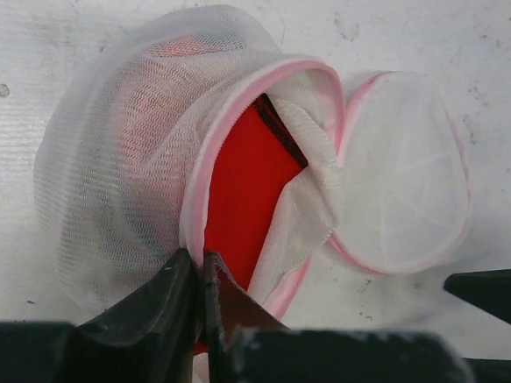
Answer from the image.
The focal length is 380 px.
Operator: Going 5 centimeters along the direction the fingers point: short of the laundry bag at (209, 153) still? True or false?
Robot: False.
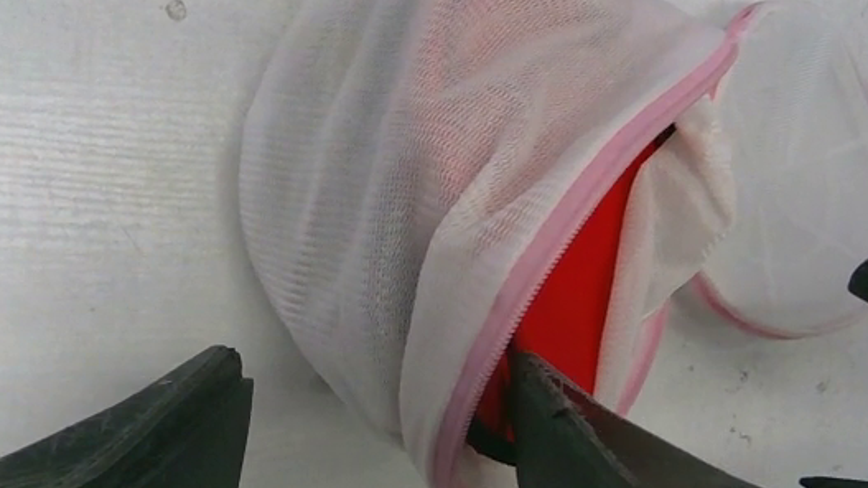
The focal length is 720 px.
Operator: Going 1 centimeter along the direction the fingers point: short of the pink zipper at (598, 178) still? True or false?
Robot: True.
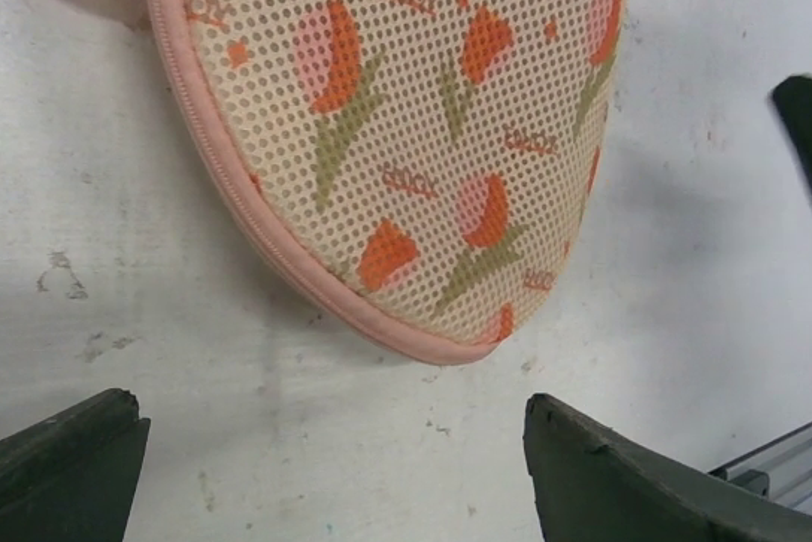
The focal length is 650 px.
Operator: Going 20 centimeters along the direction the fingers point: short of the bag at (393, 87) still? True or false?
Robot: False.
